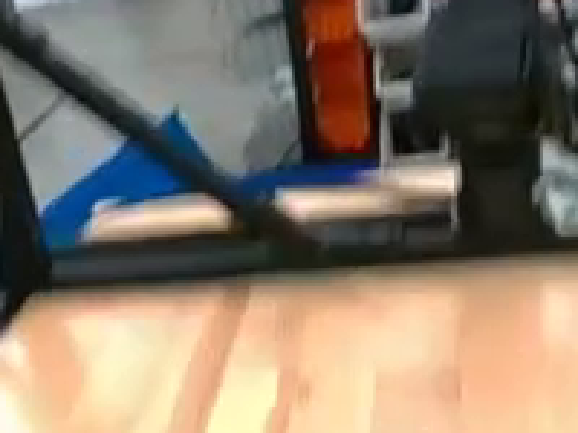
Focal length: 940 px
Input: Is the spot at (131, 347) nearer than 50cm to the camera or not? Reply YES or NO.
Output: NO
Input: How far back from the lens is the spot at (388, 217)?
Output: Estimated at 74.5cm.
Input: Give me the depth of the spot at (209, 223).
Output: That's 79.9cm.
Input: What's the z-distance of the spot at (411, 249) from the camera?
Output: I'd say 70.8cm.
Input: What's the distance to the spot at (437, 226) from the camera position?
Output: About 72.5cm.
